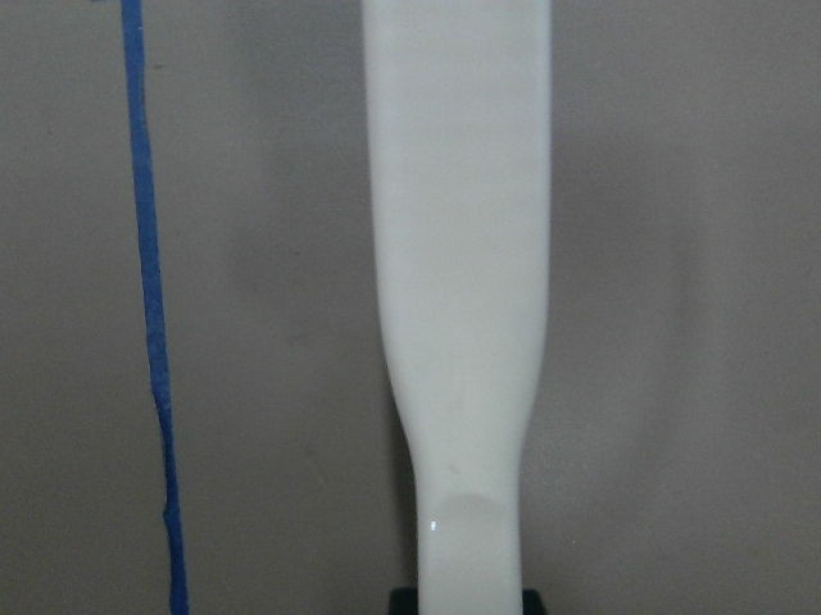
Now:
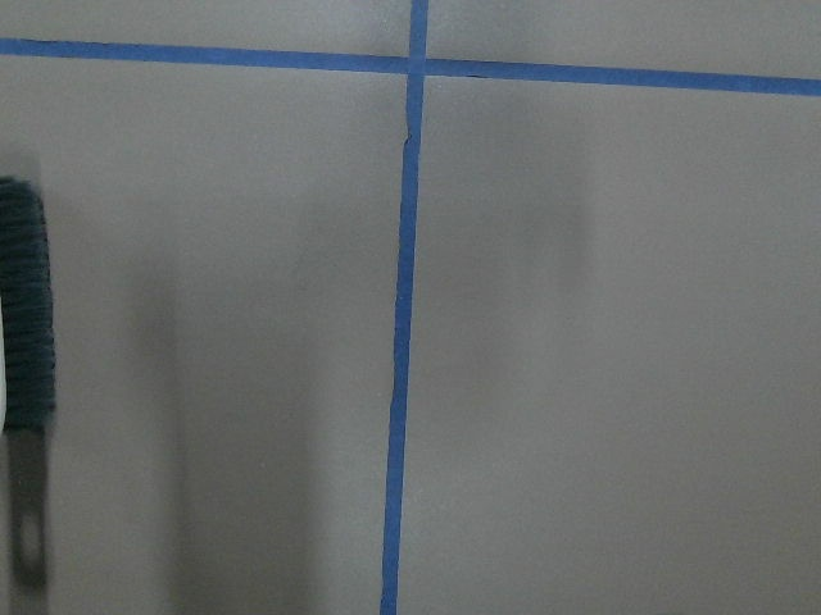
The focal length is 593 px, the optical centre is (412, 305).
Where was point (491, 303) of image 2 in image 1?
out of view
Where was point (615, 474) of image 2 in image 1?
out of view
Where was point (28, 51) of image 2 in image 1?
out of view
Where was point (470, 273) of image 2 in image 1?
out of view
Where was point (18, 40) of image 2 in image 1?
out of view
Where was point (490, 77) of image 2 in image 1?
out of view
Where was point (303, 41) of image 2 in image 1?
out of view
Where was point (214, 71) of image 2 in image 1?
out of view
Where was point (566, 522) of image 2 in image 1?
out of view
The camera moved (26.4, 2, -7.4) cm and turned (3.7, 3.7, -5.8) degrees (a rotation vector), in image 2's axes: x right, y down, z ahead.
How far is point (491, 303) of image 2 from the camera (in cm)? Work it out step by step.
In image 1: out of view, so can't triangulate
Estimated depth ≈ 36.1 cm
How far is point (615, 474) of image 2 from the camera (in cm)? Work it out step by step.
In image 1: out of view, so can't triangulate
Estimated depth ≈ 36.3 cm
